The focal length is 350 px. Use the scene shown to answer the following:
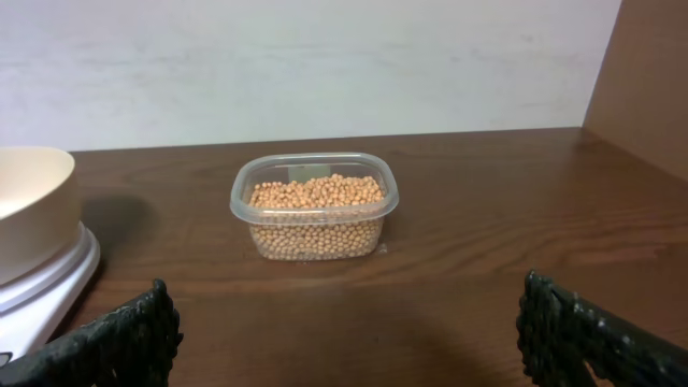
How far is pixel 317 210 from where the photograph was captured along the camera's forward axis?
302mm

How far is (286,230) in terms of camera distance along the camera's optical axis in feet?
1.04

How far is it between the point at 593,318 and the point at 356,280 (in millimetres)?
271

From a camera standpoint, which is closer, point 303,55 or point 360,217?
point 360,217

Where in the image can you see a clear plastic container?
(314, 204)

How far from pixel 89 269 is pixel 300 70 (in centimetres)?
39.2

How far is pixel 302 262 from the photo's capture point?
350 mm

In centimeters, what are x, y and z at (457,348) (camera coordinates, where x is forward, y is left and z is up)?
(26.7, -9.0, -12.1)

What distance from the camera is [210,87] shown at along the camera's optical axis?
551 mm

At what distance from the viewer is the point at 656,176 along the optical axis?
0.49 metres

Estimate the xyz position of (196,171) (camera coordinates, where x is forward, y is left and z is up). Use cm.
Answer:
(51.8, 21.5, 3.0)

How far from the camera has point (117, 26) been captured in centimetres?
49.3

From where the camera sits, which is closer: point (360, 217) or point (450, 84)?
point (360, 217)

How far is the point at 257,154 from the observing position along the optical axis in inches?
22.14

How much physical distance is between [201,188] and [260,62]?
0.22 meters

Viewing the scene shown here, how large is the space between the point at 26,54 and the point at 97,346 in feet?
2.06

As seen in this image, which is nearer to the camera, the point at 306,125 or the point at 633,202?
the point at 633,202

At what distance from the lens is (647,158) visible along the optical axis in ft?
1.78
